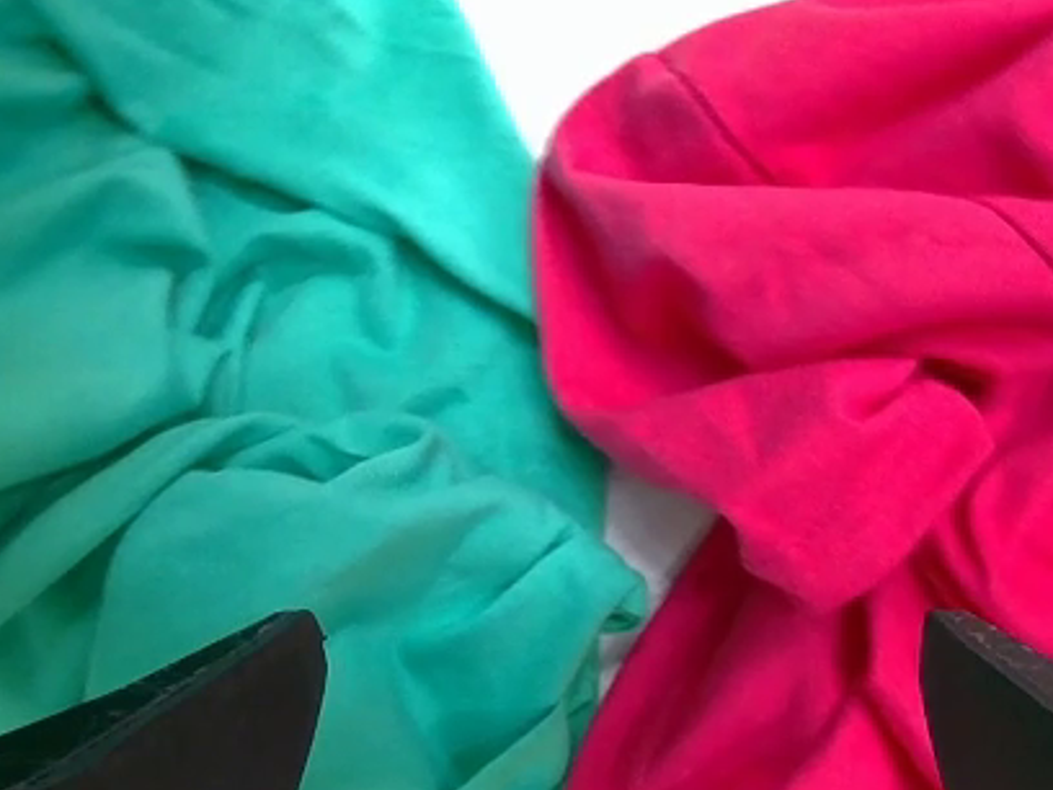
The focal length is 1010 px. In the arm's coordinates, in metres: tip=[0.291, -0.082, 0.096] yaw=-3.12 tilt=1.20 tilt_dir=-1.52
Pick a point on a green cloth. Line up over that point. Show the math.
Green cloth: pixel (189, 424)
Where the gripper would land: (662, 704)
Offset right in the image ≈ -0.093 m
Offset up in the image ≈ 0.053 m
Image right, in the arm's axes = (cos(yaw), sin(yaw)) = (cos(-3.12), sin(-3.12)) = (-1.000, -0.022)
Image up, in the arm's axes = (-sin(yaw), cos(yaw)) = (0.022, -1.000)
Move = offset right * image right + offset up * image up = -0.093 * (-1.000, -0.022) + 0.053 * (0.022, -1.000) = (0.094, -0.051) m
New position = tip + move = (0.291, -0.082) + (0.094, -0.051) = (0.385, -0.133) m
Distance to move = sqrt(0.094^2 + (-0.051)^2) = 0.107 m
Already lined up (within 0.02 m)? 0.107 >= 0.02, so no
